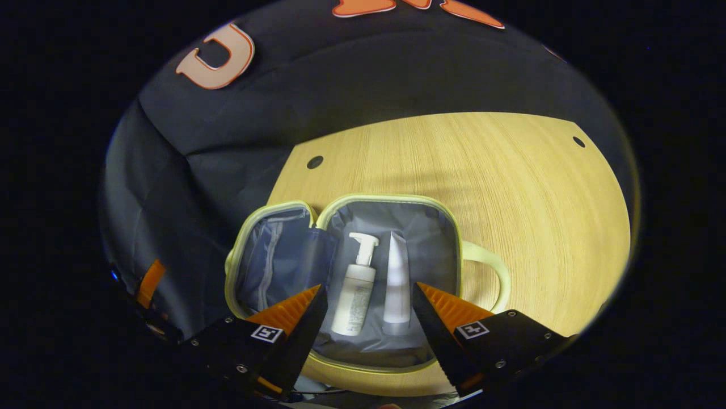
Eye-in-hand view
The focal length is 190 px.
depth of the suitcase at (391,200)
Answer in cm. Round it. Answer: 27
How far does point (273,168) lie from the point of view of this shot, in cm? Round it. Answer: 65
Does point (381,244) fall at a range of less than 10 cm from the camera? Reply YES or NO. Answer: NO
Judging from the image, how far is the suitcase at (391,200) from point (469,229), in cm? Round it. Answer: 15
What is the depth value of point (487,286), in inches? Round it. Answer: 9
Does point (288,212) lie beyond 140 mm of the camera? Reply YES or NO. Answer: YES
